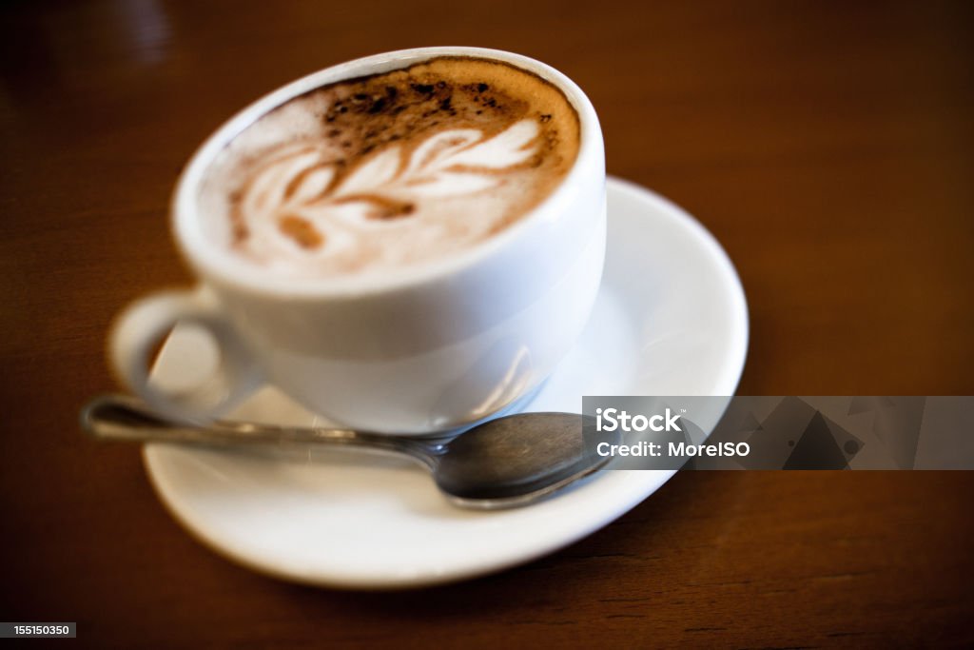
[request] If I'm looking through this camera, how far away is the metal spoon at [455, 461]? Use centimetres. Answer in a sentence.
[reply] The z-distance from the camera to the metal spoon at [455, 461] is 23.2 centimetres.
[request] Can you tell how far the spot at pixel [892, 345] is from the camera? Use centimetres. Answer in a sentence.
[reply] From the viewpoint of this photo, the spot at pixel [892, 345] is 27.5 centimetres away.
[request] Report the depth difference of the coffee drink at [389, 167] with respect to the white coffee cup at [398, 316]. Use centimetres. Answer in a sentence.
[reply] Taking the white coffee cup at [398, 316] as the reference, the coffee drink at [389, 167] is farther away by 4.3 centimetres.
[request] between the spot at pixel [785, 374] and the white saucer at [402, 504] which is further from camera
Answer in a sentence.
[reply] In this photo, of the spot at pixel [785, 374] and the white saucer at [402, 504], the more distant one is the spot at pixel [785, 374].
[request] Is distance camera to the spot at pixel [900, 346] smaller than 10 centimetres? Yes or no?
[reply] No
